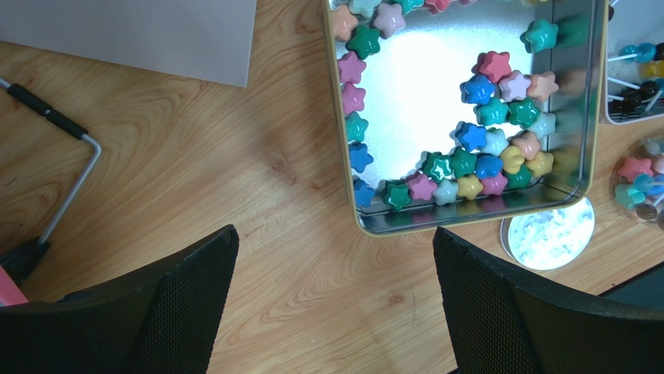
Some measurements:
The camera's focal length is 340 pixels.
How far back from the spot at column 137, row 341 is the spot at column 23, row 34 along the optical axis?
15.7 centimetres
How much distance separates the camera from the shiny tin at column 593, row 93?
24.2 centimetres
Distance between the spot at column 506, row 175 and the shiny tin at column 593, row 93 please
8.5 centimetres
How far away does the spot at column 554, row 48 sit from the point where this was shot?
26.7 centimetres
